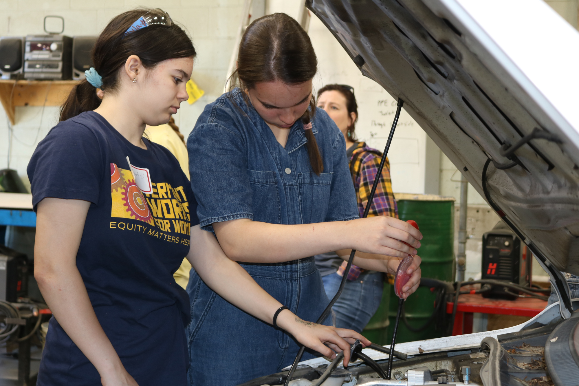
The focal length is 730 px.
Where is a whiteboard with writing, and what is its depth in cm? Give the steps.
Location: (372, 112)
Edge pixels: (309, 21), (422, 192)
Apparent size = sqrt((422 - 309)^2 + (192 - 21)^2) = 205 px
Physical size: about 136.2 cm
Depth = focal length * physical size / apparent size = 730 * 136.2 / 205 = 485.0 cm
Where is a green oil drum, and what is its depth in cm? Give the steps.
Location: (430, 267)
Edge pixels: (398, 342), (440, 196)
Apparent size = sqrt((440 - 398)^2 + (342 - 196)^2) = 152 px
Physical size: about 80.0 cm
Depth = focal length * physical size / apparent size = 730 * 80.0 / 152 = 384.2 cm
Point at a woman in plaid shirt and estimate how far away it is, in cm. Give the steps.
Location: (381, 204)
Edge pixels: (352, 88), (359, 331)
Apparent size = sqrt((359 - 352)^2 + (331 - 88)^2) = 243 px
Physical size: about 109.0 cm
Depth = focal length * physical size / apparent size = 730 * 109.0 / 243 = 327.4 cm
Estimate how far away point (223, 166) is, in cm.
219.1
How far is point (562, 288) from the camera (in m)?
2.153
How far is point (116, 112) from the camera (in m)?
2.179
